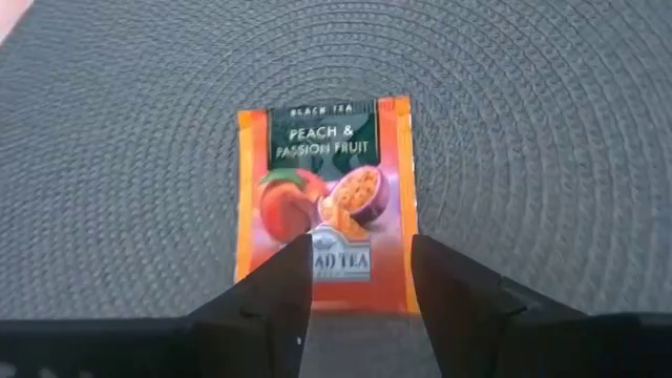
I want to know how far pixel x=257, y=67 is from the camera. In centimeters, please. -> About 14.9 cm.
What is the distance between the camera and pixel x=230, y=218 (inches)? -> About 5.2 in.
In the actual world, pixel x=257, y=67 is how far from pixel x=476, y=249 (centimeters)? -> About 11.5 cm.
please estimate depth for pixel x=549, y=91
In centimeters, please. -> About 12.4 cm.
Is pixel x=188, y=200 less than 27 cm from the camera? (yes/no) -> Yes.
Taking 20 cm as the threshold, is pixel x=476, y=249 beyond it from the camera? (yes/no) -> No.
